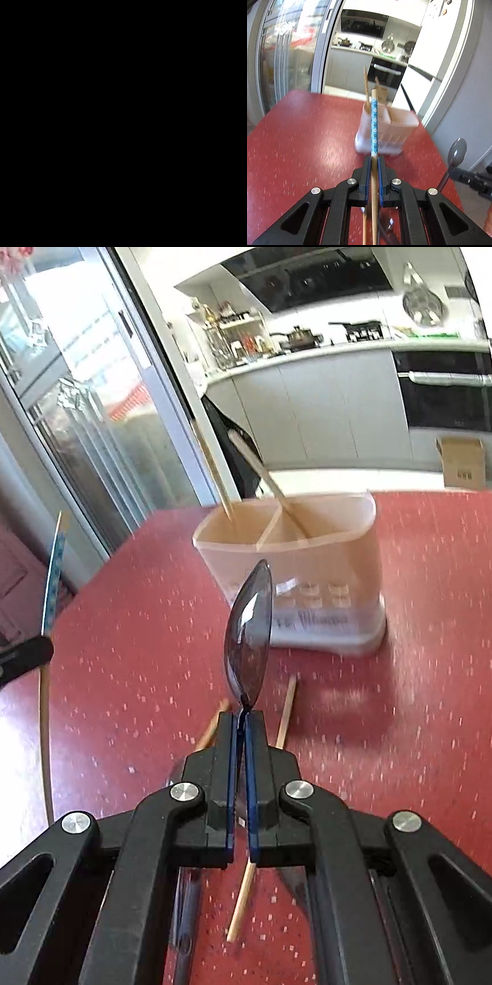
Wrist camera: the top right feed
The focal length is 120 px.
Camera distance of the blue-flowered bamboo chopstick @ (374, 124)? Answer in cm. approx. 13.5 cm
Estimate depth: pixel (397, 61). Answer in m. approx. 1.688 m
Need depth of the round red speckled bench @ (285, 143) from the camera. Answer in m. approx. 0.285 m
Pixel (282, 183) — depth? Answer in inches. approx. 7.6 in
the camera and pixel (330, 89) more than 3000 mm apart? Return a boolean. false
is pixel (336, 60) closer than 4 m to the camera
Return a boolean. true
